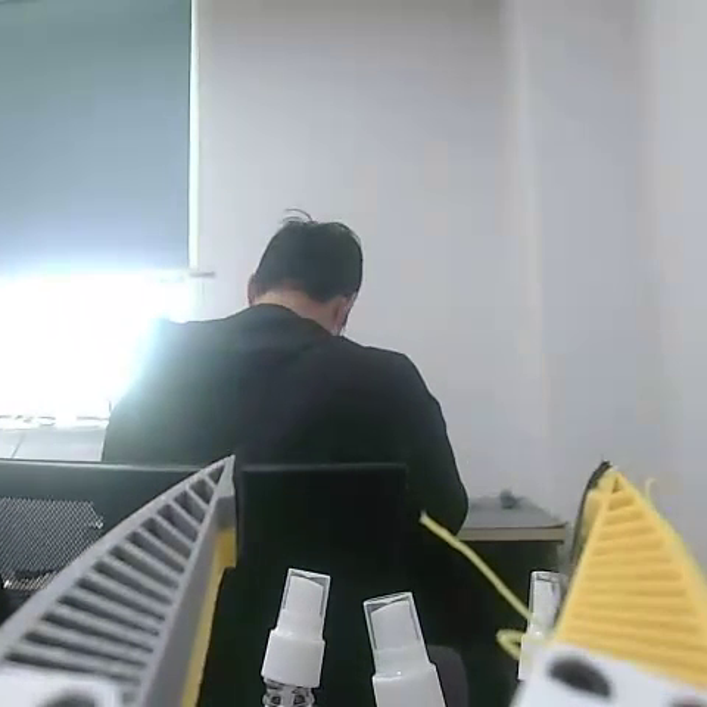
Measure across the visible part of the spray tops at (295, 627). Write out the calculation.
Actual span ≈ 1.9 cm
Edge pixels: (277, 625), (322, 631)
Span in the image = √((322 − 277)² + (631 − 625)²) = 45 px
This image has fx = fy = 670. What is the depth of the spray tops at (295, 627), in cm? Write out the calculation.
Distance = focal length × actual span / span in the image = 670 × 1.9 / 45 = 28.3 cm
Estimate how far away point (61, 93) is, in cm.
258.8
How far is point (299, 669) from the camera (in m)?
0.27
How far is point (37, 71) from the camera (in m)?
2.62
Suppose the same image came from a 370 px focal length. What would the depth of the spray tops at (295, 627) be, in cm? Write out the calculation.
Distance = focal length × actual span / span in the image = 370 × 1.9 / 45 = 15.6 cm
